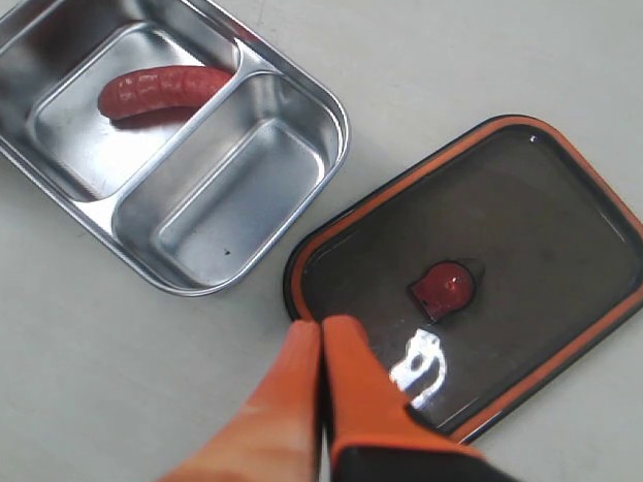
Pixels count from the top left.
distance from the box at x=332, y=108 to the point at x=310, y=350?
23.6 centimeters

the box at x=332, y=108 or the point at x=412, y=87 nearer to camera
the box at x=332, y=108

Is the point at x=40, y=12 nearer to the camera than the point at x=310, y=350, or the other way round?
the point at x=310, y=350

